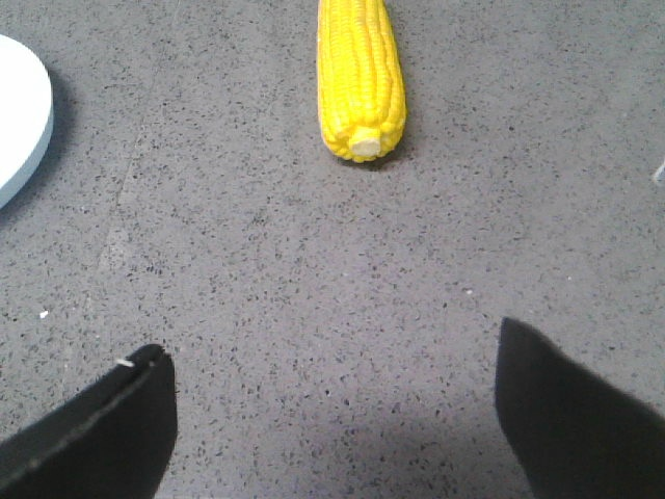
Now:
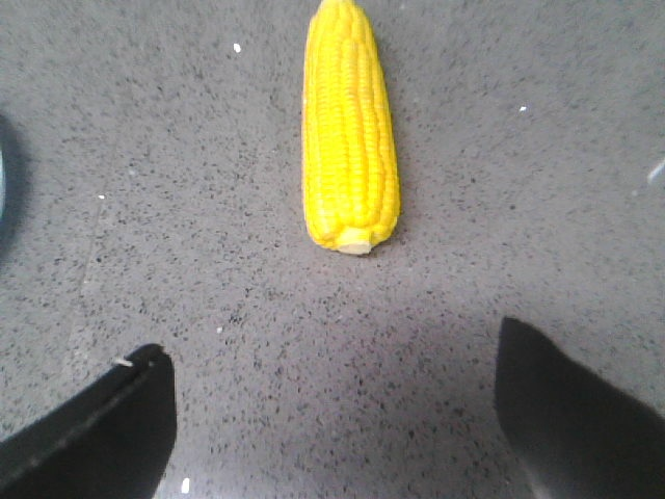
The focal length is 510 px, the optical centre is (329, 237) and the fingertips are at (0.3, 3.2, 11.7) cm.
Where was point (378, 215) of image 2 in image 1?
[386, 111]
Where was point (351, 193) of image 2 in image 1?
[361, 94]
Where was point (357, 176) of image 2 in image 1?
[367, 80]
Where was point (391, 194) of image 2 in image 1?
[397, 96]
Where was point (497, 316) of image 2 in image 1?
[501, 214]
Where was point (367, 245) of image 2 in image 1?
[377, 145]
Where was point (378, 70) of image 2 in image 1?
[383, 8]
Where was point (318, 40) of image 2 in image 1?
out of view
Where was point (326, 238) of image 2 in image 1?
[340, 138]
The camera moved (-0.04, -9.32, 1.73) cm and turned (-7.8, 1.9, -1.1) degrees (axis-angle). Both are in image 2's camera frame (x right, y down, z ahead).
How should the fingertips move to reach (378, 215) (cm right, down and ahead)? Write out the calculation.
In image 1: (386, 111)
Lens distortion: small
With the camera's turn undone = (386, 111) rotated by (7.8, -1.9, 1.1) degrees = (374, 36)
Shift in y = 36 - 215 = -179 px
Pixels from centre = 36 - 237 = -201 px
Depth = (focal length * move down - pixels from centre * move ahead) / shift = (510 * (-9.32) - (-201) * 1.73) / (-179) = (-4753.2 - (-347.73)) / (-179) = -4405.47 / (-179) = 24.6 cm
Right of the camera = (x - centre x) * depth / focal length = (378 - 329) * 24.6 / 510 = 2.4 cm
Down from the camera = (y - centre y) * depth / focal length = (215 - 237) * 24.6 / 510 = -1.1 cm
Offset = (right, down, depth) - fingertips = (2.4, -1.1, 24.6) - (0.3, 3.2, 11.7) = (2.1, -4.3, 12.9) cm
Between the fingers? no
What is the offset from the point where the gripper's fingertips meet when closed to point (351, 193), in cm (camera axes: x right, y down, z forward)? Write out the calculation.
In image 1: (361, 94)
Lens distortion: small
With the camera's turn undone = (361, 94) rotated by (7.8, -1.9, 1.1) degrees = (349, 16)
Shift in y = 16 - 193 = -177 px
Pixels from centre = 16 - 237 = -221 px
Depth = (focal length * move down - pixels from centre * move ahead) / shift = (510 * (-9.32) - (-221) * 1.73) / (-177) = (-4753.2 - (-382.33)) / (-177) = -4370.87 / (-177) = 24.7 cm
Right of the camera = (x - centre x) * depth / focal length = (351 - 329) * 24.7 / 510 = 1.1 cm
Down from the camera = (y - centre y) * depth / focal length = (193 - 237) * 24.7 / 510 = -2.1 cm
Offset = (right, down, depth) - fingertips = (1.1, -2.1, 24.7) - (0.3, 3.2, 11.7) = (0.8, -5.3, 13.0) cm
Between the fingers? no
